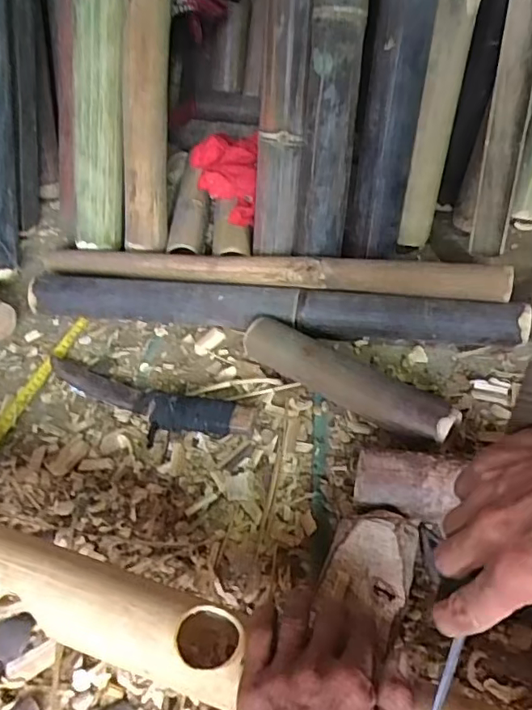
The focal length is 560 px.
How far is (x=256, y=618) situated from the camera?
1.307 ft

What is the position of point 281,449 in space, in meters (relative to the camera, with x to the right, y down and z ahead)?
(0.018, 0.105, 0.622)

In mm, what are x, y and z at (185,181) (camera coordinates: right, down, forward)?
(-141, -304, 978)

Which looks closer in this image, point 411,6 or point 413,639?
point 413,639

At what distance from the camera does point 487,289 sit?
655 mm

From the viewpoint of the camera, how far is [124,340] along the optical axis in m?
0.75

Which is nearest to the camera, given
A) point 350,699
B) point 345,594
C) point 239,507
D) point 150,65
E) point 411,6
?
point 350,699

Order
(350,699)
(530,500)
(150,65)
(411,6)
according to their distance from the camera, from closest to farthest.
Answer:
(530,500) → (350,699) → (411,6) → (150,65)

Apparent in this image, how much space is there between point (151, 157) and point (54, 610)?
1.911ft

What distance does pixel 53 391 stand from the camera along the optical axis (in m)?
0.70

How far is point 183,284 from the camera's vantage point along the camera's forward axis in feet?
2.41

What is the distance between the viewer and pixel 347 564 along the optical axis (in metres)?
0.49

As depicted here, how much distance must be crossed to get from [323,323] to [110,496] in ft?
1.06

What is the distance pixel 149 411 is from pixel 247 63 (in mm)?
810

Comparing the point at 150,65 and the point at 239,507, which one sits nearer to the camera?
the point at 239,507

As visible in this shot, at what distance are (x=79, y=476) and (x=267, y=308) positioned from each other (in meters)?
0.30

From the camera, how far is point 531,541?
292mm

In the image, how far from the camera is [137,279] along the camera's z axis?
77.2cm

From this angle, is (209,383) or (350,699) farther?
(209,383)

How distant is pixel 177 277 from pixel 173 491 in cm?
30.2

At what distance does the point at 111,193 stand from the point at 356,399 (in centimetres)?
46.7

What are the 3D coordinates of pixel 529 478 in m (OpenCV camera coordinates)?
(0.147, 0.069, 0.311)

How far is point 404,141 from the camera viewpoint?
725 millimetres
